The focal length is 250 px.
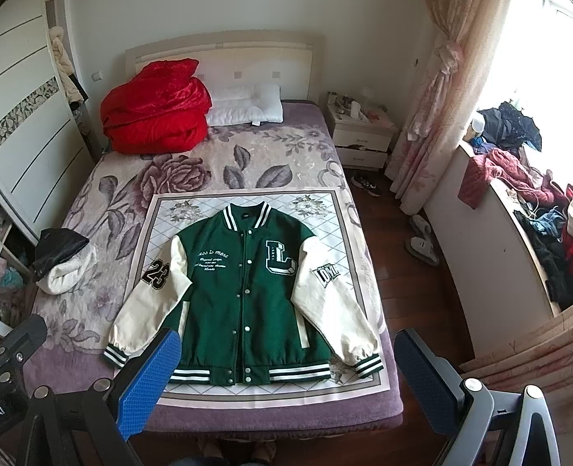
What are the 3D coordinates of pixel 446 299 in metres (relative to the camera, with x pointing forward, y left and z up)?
(1.341, -1.034, -0.405)

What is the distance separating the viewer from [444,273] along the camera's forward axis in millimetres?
1437

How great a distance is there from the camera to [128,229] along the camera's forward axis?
3.107ft

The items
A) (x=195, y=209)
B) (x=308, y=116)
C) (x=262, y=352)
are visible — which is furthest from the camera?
(x=308, y=116)

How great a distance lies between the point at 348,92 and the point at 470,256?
1531 millimetres

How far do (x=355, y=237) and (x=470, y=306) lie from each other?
0.939 metres

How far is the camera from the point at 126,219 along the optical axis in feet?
3.215

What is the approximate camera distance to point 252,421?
566 millimetres

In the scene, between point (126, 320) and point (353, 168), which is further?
point (353, 168)

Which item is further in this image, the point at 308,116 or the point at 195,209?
the point at 308,116

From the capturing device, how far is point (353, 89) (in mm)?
1778

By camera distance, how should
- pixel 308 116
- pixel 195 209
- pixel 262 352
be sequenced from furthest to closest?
pixel 308 116 > pixel 195 209 > pixel 262 352

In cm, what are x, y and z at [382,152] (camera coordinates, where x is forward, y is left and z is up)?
(189.2, -78.1, 67.0)

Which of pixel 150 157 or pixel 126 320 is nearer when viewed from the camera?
pixel 126 320

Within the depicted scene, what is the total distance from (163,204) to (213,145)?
1.619 feet

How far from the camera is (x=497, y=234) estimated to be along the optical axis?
3.289 ft

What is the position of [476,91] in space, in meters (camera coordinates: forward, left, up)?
(0.954, -1.063, 0.842)

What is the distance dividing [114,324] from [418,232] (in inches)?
72.46

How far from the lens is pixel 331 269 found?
89.9 centimetres

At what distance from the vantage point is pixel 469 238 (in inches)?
48.59

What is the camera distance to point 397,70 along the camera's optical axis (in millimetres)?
1639

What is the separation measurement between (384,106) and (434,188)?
0.881m

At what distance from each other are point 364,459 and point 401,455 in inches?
8.24
